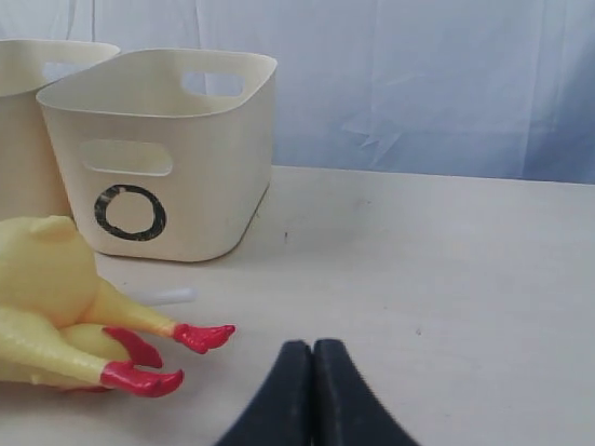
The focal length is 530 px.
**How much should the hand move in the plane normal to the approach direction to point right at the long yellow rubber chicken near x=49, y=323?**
left 6.0 inches, down 3.4 inches

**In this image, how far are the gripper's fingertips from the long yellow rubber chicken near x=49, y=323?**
9.8 inches

